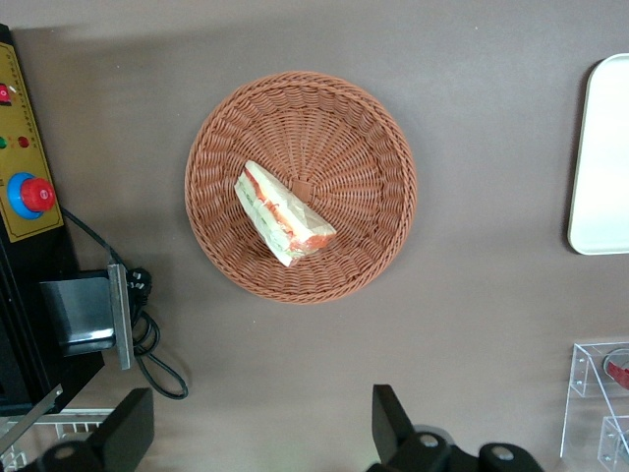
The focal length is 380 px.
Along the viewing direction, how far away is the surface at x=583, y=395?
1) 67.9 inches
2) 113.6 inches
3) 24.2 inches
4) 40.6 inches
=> 3
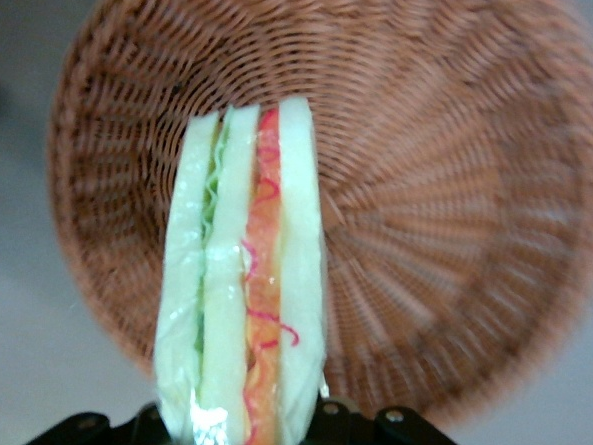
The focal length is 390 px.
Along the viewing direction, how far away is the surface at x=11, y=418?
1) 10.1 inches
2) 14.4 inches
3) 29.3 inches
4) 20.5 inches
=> 2
